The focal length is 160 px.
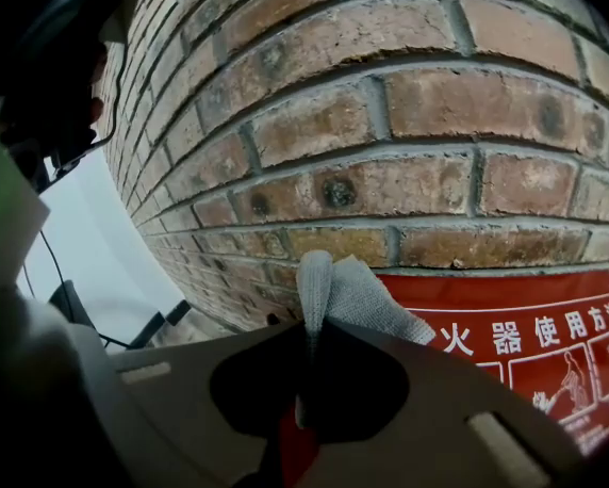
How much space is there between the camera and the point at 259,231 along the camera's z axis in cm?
21.0

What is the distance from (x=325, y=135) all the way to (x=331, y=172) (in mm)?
30

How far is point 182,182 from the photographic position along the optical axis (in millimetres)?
226

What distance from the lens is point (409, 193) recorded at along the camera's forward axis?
107mm

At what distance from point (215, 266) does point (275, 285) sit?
0.582ft

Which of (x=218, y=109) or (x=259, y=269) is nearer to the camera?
(x=218, y=109)

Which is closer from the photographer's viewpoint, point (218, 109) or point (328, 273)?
point (328, 273)

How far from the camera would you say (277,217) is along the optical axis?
0.182 metres

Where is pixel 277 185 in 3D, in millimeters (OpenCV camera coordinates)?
(-28, -59, 157)

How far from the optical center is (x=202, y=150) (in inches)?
6.69

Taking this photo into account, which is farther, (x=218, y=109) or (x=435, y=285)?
(x=218, y=109)

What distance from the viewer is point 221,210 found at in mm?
219

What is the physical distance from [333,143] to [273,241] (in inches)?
5.45

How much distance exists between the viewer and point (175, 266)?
1.983 feet

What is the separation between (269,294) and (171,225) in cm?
31.1

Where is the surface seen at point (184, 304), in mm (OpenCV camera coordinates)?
(-873, 433, 992)

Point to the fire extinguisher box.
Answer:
(530, 338)

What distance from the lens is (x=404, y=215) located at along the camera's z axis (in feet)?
0.390

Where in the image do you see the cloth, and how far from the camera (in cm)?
(343, 290), 10.6 cm
